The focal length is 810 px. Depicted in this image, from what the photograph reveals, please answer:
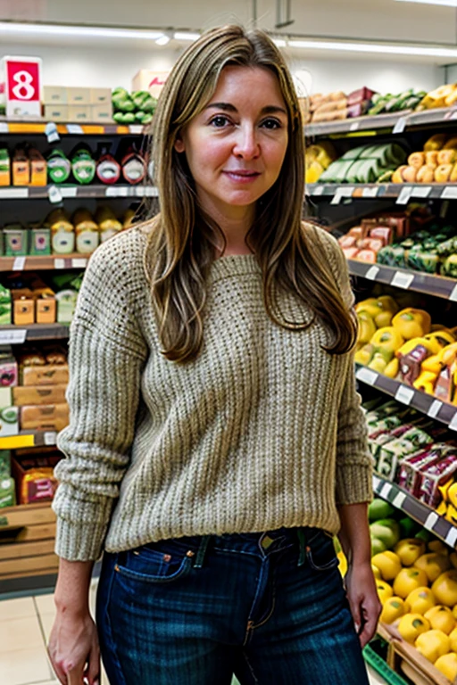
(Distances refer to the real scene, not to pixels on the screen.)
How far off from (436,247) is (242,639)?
1.89 metres

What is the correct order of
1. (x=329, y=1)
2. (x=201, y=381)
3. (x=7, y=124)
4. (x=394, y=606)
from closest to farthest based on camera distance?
(x=201, y=381) < (x=394, y=606) < (x=7, y=124) < (x=329, y=1)

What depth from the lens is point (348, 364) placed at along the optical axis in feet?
4.37

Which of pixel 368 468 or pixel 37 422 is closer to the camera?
pixel 368 468

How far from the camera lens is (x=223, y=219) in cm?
129

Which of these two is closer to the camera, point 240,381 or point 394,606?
point 240,381

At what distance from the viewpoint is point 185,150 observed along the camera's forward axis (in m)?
1.26

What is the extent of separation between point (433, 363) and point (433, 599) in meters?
0.82

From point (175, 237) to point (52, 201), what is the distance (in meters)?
2.49

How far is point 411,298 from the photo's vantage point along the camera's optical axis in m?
3.37

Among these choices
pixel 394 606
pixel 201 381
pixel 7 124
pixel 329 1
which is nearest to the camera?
pixel 201 381

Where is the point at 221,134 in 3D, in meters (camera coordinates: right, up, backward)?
(-0.01, 0.31, -1.20)

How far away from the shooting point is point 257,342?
1227 mm

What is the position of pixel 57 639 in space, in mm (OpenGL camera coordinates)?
(-269, -469, -1283)

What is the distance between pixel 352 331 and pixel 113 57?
5724 mm

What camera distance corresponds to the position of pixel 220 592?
46.9 inches

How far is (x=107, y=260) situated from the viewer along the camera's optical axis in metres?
1.22

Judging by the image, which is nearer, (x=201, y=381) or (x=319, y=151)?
(x=201, y=381)

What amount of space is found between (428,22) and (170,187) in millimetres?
7173

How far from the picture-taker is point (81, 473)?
1235 millimetres

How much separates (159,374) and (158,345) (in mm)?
43

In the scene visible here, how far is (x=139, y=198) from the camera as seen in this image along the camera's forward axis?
4035 millimetres

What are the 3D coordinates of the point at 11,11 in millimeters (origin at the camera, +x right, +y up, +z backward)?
(-1480, 2257, -5543)
